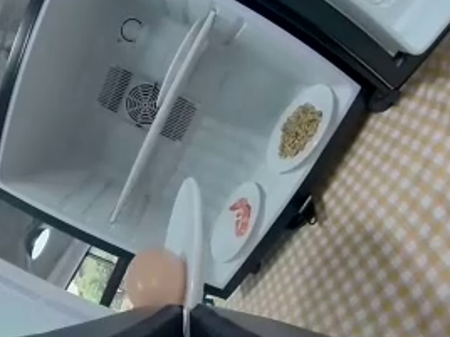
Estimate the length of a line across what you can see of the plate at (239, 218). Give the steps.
Real size ≈ 15.2 cm
Edges: (214, 257), (258, 187)
Apparent size = √((258 - 214)² + (257 - 187)²) = 83 px
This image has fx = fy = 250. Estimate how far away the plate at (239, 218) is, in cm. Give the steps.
Depth = focal length · real size / apparent size = 250 · 15.2 / 83 = 45.8 cm
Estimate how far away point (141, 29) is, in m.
0.44
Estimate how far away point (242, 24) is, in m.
0.29
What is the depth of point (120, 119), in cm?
50.9
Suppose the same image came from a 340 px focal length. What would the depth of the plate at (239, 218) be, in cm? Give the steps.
Depth = focal length · real size / apparent size = 340 · 15.2 / 83 = 62.3 cm
